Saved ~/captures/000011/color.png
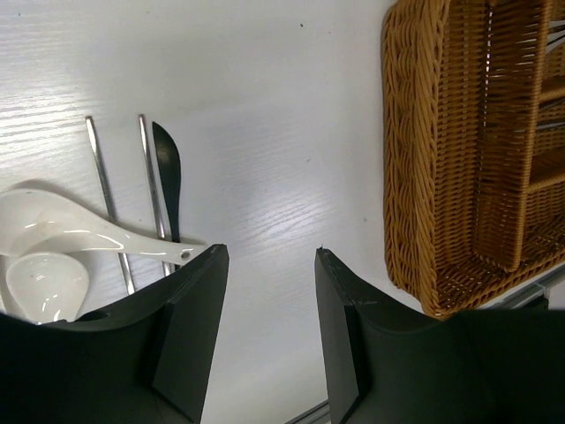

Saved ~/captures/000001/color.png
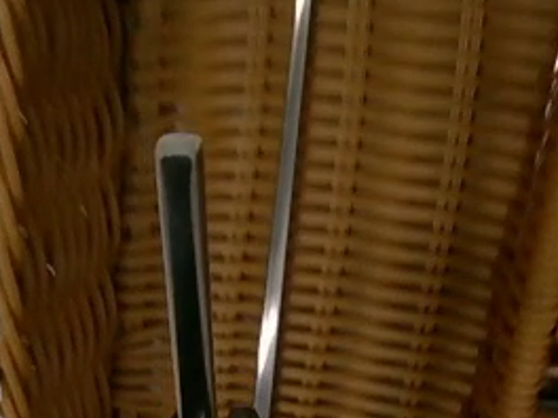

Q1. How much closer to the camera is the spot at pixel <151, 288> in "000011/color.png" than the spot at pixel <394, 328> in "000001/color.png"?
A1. 138 mm

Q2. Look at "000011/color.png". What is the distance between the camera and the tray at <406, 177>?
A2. about 290 mm

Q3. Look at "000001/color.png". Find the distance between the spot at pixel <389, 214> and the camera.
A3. about 225 mm

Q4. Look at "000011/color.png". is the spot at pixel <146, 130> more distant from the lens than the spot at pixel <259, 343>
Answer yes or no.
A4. no

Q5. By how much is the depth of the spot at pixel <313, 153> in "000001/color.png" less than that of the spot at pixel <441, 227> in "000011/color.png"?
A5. 143 mm

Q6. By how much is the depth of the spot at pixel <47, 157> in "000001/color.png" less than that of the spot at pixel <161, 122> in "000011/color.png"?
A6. 35 mm

